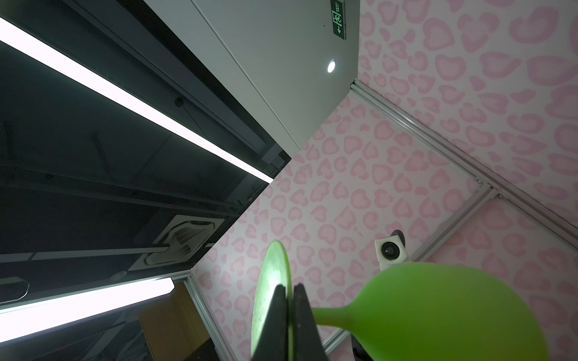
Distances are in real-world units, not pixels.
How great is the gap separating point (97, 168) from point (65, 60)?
1.537 m

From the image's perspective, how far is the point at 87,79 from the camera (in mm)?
1098

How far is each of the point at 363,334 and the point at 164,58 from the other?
7.106 ft

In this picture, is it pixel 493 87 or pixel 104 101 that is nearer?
pixel 493 87

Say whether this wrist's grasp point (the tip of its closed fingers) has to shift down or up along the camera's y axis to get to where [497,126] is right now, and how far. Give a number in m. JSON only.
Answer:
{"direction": "up", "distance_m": 0.175}

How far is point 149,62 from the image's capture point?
163.4 centimetres

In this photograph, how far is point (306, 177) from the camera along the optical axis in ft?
2.716

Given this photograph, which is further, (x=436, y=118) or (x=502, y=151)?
(x=436, y=118)

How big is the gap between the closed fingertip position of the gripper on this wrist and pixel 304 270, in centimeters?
71.5

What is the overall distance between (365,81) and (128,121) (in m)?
2.339

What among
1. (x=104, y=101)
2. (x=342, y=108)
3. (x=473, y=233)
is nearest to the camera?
(x=473, y=233)

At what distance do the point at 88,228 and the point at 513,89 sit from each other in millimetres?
3173

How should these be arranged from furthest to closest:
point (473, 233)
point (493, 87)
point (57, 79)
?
point (57, 79) → point (473, 233) → point (493, 87)

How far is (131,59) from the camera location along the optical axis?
1702 mm

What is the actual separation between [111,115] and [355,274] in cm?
246.8

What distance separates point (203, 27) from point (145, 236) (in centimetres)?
230.4

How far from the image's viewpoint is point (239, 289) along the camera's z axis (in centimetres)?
82.1

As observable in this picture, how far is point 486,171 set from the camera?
0.602 meters

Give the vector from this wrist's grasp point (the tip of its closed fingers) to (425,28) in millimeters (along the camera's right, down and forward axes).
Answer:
(316, -377, 366)

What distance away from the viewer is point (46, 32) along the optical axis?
133.5 cm

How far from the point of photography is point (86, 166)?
2.067 metres

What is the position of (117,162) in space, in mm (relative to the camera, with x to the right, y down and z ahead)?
(-1892, -203, 2252)

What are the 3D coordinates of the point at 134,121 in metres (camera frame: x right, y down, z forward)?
(-1.595, -0.586, 2.113)

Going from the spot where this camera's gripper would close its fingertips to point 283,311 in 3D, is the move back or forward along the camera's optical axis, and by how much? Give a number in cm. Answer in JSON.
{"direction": "back", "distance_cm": 1.9}

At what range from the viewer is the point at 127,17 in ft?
4.571

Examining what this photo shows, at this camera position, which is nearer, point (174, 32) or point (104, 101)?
point (174, 32)

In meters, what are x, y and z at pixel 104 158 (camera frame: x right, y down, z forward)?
(-1.904, -0.228, 2.099)
